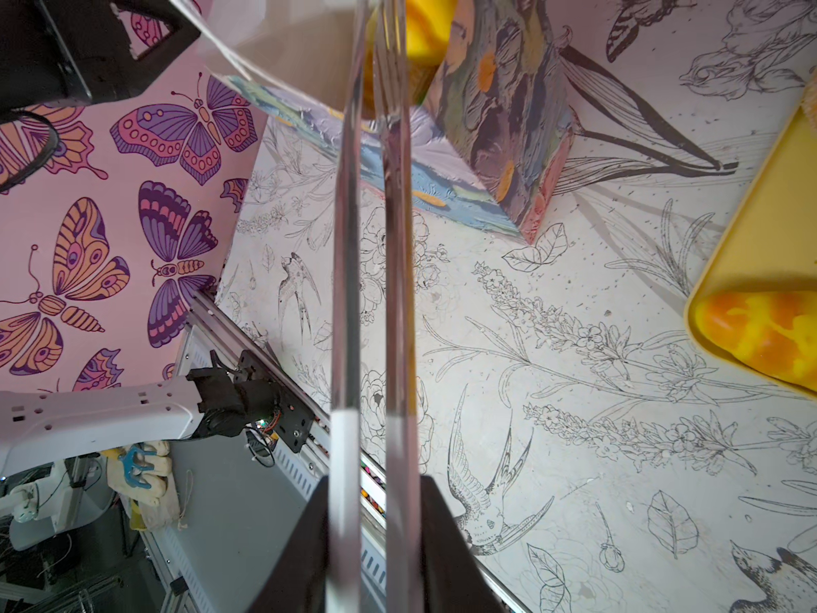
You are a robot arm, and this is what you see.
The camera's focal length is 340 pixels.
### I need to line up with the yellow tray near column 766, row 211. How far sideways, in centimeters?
Right: 30.2 centimeters

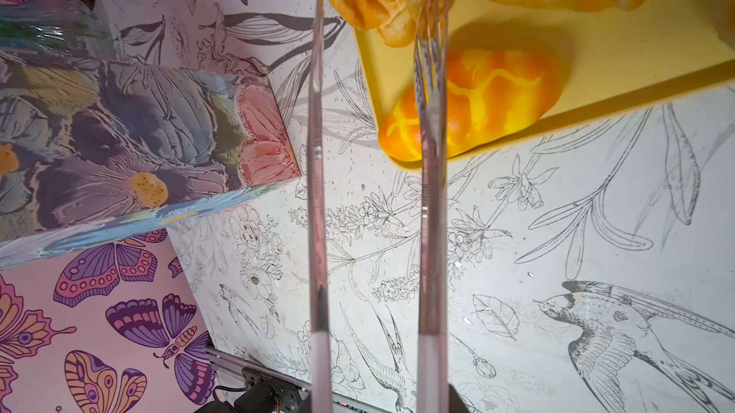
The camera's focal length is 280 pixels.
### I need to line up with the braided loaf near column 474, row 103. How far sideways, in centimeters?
Right: 5.5 centimeters

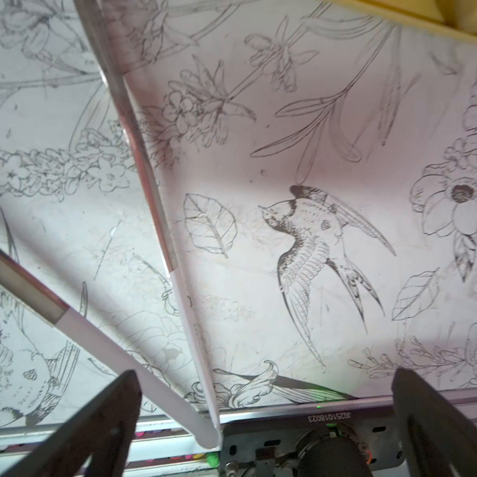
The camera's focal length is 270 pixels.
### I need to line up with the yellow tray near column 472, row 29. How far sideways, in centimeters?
Right: 12.5 centimeters

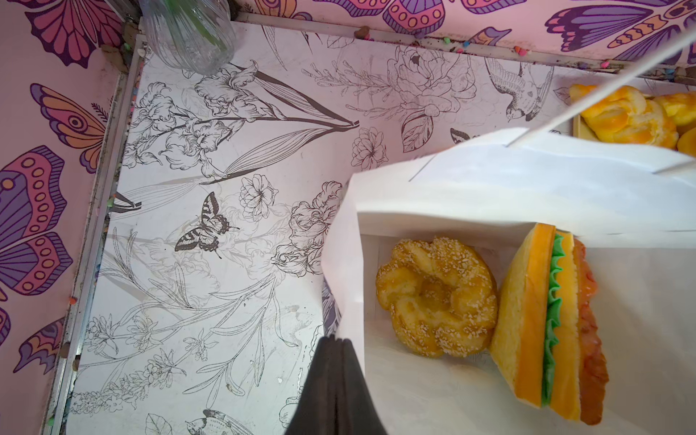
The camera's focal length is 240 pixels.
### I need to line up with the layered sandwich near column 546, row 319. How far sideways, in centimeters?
Right: 15.2 centimeters

